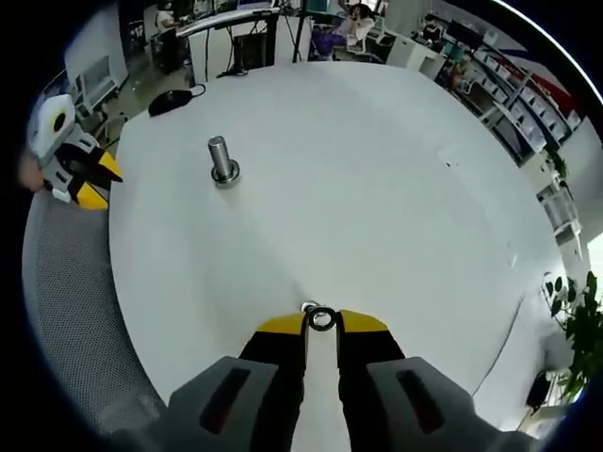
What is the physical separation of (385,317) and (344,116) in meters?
0.336

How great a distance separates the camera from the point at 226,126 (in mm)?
283

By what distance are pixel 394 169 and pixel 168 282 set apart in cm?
34.6

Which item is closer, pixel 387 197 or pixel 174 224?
pixel 174 224

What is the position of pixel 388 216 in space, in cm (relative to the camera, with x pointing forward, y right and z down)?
(24.7, 9.9, -1.2)

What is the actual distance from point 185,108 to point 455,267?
1.875 feet

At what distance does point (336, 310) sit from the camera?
18.9cm

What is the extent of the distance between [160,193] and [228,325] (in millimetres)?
199

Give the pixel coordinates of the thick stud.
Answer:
(222, 159)

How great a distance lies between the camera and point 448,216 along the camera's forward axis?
265 mm

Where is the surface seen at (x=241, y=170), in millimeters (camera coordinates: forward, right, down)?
(246, -94, -72)

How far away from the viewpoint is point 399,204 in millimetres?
257

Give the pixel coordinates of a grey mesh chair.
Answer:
(66,312)

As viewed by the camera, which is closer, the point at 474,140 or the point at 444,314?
the point at 444,314

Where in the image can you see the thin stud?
[308,307]

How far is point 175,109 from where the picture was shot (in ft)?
0.991

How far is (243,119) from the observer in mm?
296

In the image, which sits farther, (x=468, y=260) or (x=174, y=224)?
(x=468, y=260)

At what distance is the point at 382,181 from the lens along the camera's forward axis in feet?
0.888

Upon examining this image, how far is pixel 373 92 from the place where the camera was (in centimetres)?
40.6
